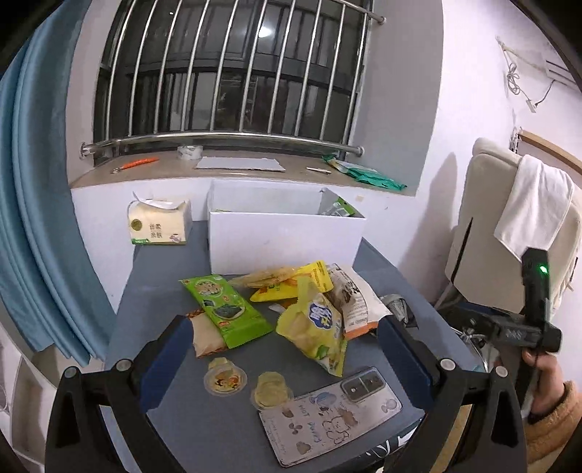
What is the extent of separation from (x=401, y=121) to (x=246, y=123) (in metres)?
0.67

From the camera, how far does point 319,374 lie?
24.4 centimetres

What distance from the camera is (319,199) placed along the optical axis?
57.2 cm

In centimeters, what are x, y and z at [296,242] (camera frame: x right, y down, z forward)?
(1.7, -1.7, 38.5)

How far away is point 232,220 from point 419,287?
1180mm

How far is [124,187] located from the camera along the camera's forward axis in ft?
1.44

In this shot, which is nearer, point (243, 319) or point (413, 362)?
point (413, 362)

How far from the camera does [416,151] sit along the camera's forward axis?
69.6 cm

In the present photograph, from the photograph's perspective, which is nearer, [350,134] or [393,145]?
[393,145]

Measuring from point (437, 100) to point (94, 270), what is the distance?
51.58 inches

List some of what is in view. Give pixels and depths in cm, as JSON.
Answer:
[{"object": "white open box", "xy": [286, 237], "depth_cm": 37.4}, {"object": "tissue pack", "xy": [160, 226], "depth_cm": 40.4}, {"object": "phone", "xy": [327, 415], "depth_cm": 19.0}, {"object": "yellow chip bag", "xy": [315, 328], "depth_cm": 23.7}, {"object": "green seaweed pack", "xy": [224, 307], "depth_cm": 29.1}, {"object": "grey-blue table", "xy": [226, 429], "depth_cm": 16.7}]

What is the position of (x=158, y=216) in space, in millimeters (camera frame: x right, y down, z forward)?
(-258, -72, 394)

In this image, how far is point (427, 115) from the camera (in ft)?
1.96

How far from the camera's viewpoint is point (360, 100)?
3.130ft

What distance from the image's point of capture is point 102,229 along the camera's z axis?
1.529 ft

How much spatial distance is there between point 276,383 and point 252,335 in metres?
0.08

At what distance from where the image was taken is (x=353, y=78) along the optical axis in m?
0.87

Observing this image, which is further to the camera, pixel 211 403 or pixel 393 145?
pixel 393 145
